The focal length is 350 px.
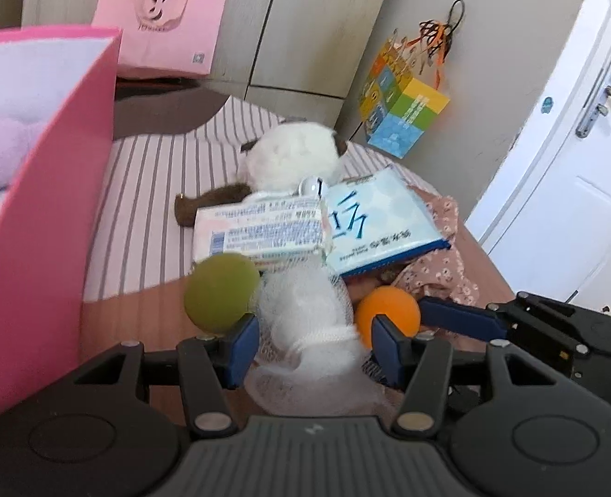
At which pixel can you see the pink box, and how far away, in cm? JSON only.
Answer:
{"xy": [31, 252], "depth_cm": 8.3}

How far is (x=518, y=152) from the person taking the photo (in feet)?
1.840

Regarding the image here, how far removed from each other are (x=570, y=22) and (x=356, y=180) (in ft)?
1.914

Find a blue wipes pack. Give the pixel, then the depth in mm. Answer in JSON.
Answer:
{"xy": [378, 224], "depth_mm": 219}

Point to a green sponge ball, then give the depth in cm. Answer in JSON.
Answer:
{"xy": [221, 298], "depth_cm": 16.5}

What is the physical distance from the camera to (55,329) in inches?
4.23

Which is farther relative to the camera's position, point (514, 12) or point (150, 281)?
point (514, 12)

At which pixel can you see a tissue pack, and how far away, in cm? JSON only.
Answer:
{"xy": [262, 233], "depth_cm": 19.5}

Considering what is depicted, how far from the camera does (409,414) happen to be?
0.062 m

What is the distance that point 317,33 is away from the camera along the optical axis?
888 mm

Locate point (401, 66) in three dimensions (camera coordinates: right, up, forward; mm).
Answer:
(215, 410, 683)

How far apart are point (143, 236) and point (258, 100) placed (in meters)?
0.901

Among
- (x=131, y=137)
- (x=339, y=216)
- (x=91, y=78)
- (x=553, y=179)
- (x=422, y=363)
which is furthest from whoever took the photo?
(x=553, y=179)

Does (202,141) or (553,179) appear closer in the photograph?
(202,141)

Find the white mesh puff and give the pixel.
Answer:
[308, 317]

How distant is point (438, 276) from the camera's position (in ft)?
0.677

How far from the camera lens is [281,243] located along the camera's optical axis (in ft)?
0.624

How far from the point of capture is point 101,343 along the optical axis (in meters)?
0.153

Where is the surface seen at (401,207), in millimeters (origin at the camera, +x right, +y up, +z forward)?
(64, 27, 224)

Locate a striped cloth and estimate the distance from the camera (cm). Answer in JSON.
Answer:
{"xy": [146, 196], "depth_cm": 24.3}

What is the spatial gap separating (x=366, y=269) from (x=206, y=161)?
0.182 m

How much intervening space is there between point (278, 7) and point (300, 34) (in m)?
0.114

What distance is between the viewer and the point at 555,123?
0.522m
